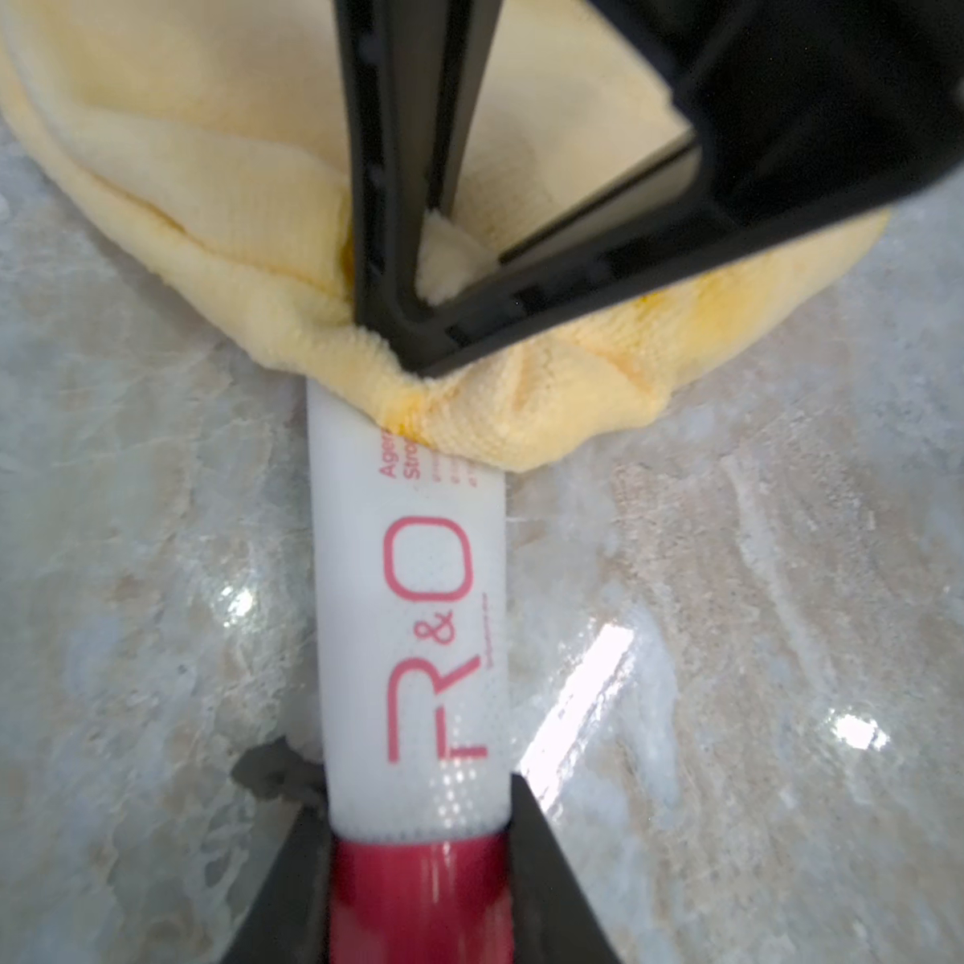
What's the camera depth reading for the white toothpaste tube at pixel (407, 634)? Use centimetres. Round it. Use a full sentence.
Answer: The white toothpaste tube at pixel (407, 634) sits 8 cm from the camera.
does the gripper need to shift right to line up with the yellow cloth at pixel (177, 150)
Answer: No.
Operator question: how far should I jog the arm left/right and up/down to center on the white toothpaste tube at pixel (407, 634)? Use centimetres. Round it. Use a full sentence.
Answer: Getting the TCP in line with the white toothpaste tube at pixel (407, 634) takes 0 cm to the left and 3 cm up.
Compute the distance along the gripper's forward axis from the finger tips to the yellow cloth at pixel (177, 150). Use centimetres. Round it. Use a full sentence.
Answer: Only counting the approach direction, the yellow cloth at pixel (177, 150) is forward of the fingertip plane by 5 cm.
